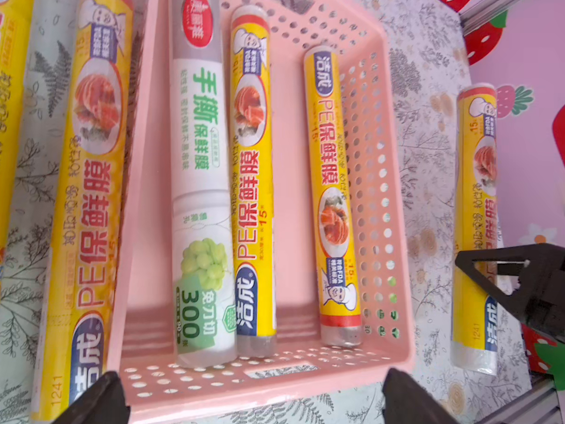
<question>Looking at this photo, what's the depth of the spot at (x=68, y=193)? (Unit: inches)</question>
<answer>8 in</answer>
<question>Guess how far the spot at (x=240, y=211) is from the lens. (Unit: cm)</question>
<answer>27 cm</answer>
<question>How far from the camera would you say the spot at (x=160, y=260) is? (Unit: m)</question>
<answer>0.25 m</answer>
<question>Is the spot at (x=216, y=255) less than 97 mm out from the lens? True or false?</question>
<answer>false</answer>
